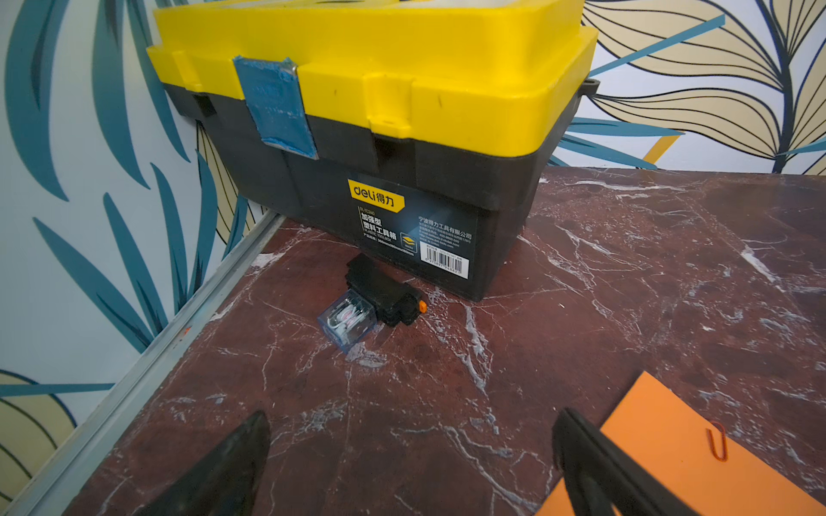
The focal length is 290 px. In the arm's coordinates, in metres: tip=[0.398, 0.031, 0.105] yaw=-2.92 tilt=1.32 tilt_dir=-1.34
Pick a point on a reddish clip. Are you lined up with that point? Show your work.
Reddish clip: pixel (715, 423)
Spot straight below the gripper: (414, 494)
Gap right in the picture ≈ 0.181 m
Gap up in the picture ≈ 0.031 m
Picture right, in the arm's axes = (cos(yaw), sin(yaw)) = (cos(-2.92), sin(-2.92)) = (-0.976, -0.220)
Picture up, in the arm's axes = (-sin(yaw), cos(yaw)) = (0.220, -0.976)
Move = gap right × picture right + gap up × picture up = 0.181 × (-0.976, -0.220) + 0.031 × (0.220, -0.976) = (-0.170, -0.070) m
Target = tip + move = (0.398, 0.031) + (-0.170, -0.070) = (0.228, -0.039) m
Distance to move = √((-0.170)² + (-0.070)²) = 0.184 m
Lined up (within 0.02 m)? 0.184 ≥ 0.02, so no
